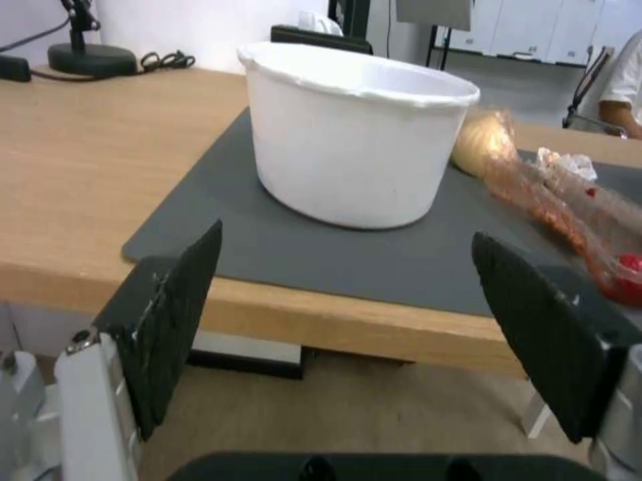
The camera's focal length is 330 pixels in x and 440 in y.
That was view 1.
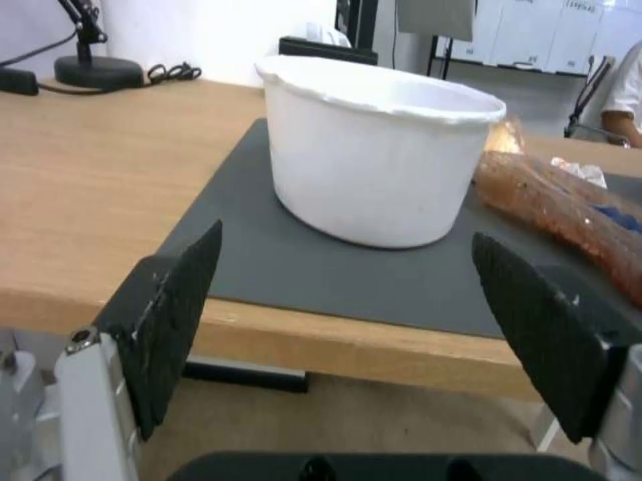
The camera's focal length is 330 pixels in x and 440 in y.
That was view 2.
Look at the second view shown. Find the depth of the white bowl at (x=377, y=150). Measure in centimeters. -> Roughly 23.2 centimetres.
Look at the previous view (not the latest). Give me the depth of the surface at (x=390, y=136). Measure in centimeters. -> Roughly 24.5 centimetres.
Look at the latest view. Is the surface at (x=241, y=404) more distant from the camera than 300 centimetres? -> Nope.
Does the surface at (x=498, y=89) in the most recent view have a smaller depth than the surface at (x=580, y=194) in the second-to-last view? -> Nope.
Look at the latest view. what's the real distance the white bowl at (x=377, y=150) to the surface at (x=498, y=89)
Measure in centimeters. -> Roughly 308.0 centimetres.
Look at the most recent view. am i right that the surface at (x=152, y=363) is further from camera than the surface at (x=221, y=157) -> Nope.
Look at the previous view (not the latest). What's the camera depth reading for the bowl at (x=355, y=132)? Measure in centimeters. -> Roughly 24.2 centimetres.
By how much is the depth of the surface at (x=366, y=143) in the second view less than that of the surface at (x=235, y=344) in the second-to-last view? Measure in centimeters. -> 91.8 centimetres.
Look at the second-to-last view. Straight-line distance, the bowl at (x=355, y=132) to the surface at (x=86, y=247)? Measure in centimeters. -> Roughly 21.1 centimetres.
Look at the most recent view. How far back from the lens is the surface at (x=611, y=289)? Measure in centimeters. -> Roughly 26.8 centimetres.
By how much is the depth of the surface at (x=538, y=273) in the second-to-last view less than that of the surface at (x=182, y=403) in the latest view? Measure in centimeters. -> 101.3 centimetres.
